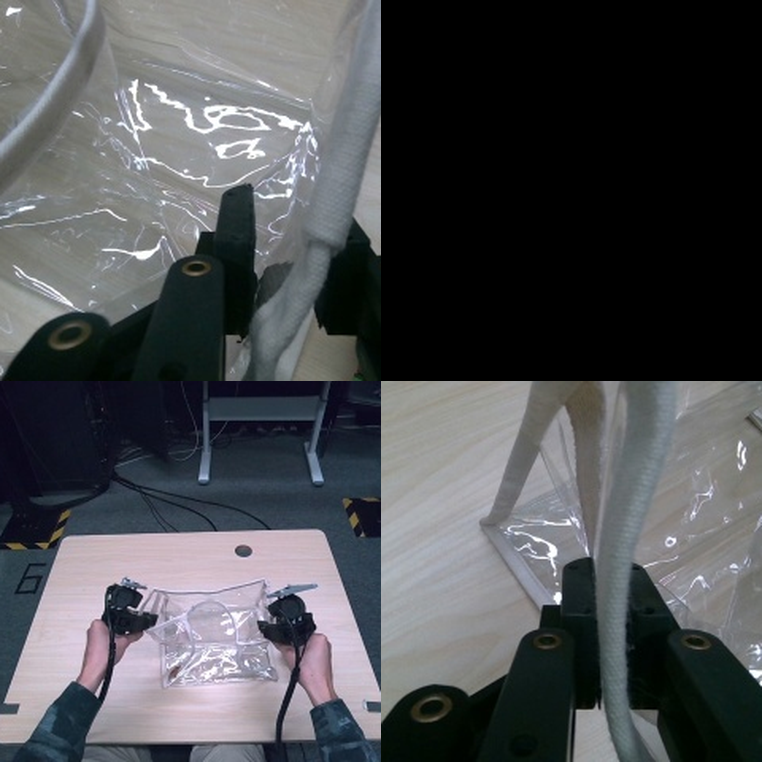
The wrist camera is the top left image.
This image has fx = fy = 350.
How far back from the lens is pixel (x=248, y=105)?
(A) 5.9 cm
(B) 26.0 cm
(C) 9.7 cm
(D) 15.9 cm

(B)

How far back from the lens is pixel (x=268, y=96)?
(A) 17.5 cm
(B) 26.0 cm

(B)

How far back from the lens is pixel (x=18, y=129)?
(A) 57.8 cm
(B) 114.8 cm
(C) 29.1 cm

(C)

How far back from the lens is pixel (x=349, y=354)?
(A) 39.5 cm
(B) 18.4 cm

(B)

How far back from the lens is pixel (x=26, y=276)?
(A) 24.6 cm
(B) 41.8 cm
(C) 71.1 cm

(A)

